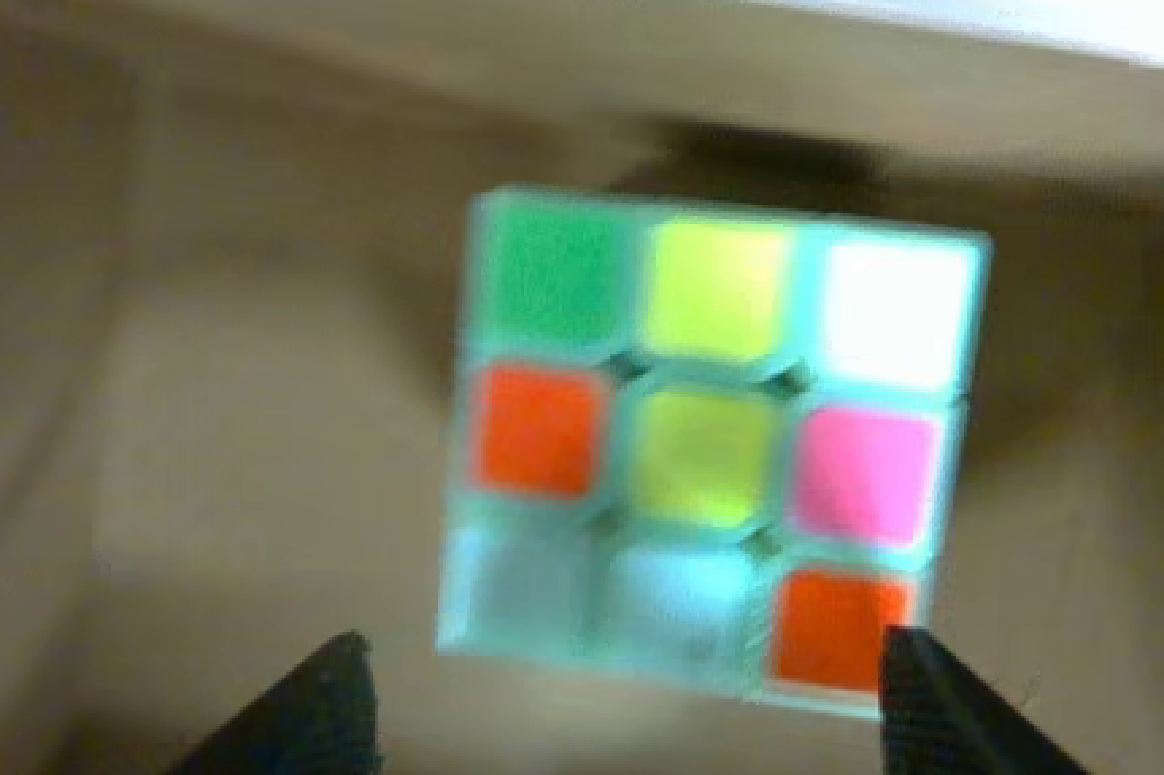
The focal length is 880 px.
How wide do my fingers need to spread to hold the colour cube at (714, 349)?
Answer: Close to 5.7 centimetres.
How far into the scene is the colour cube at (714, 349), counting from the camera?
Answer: It's roughly 9.8 centimetres from the lens.
